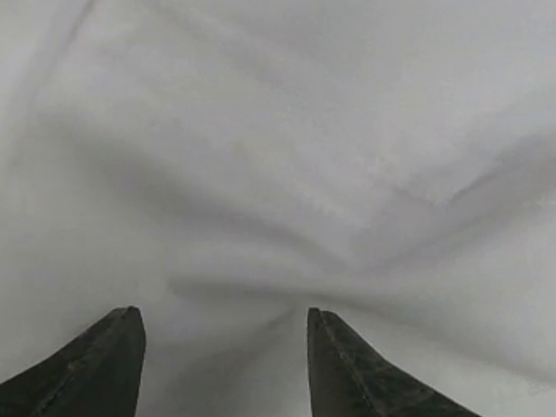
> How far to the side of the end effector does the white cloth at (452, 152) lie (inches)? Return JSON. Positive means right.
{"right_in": 2}
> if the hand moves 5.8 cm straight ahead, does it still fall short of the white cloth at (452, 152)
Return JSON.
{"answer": false}
